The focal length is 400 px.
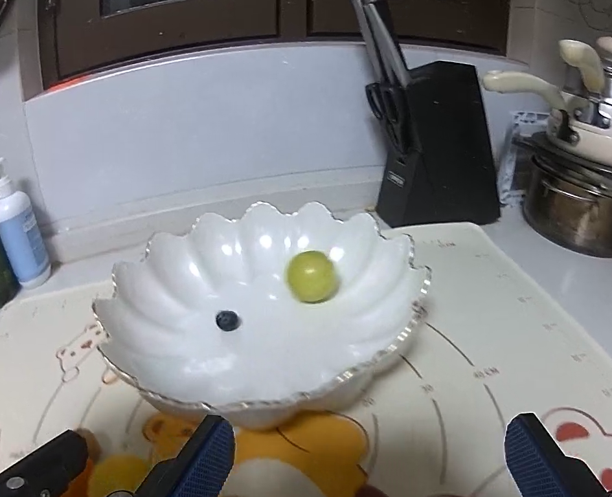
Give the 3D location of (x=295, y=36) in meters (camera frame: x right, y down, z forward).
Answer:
(-0.027, -0.322, 0.545)

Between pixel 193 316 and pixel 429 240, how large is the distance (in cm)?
31.0

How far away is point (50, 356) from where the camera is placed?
0.353 meters

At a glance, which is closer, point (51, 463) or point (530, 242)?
point (51, 463)

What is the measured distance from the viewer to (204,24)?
0.508 metres

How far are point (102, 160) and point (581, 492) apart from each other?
594 mm

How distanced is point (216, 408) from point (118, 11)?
564mm

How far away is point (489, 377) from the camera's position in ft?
0.968

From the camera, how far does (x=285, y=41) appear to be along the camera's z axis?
1.792ft

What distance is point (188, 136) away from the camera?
1.710ft

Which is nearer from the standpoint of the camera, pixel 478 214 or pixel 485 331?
pixel 485 331

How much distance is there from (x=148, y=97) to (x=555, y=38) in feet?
2.121

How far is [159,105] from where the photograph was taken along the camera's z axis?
49.2 cm

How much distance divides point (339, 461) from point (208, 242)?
0.276m

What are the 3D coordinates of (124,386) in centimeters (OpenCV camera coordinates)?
(-16.6, 11.4, 31.6)

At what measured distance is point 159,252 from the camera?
402 millimetres

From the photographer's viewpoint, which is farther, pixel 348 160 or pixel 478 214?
pixel 348 160

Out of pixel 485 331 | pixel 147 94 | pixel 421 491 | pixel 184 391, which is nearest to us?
pixel 421 491

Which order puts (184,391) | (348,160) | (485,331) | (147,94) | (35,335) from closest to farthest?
(184,391) → (485,331) → (35,335) → (147,94) → (348,160)

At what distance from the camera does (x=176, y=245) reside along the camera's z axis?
0.417 m

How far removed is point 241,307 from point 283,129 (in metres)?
0.272

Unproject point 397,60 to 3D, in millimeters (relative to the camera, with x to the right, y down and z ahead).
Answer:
(95, -218, 413)

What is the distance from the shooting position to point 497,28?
58.4 centimetres
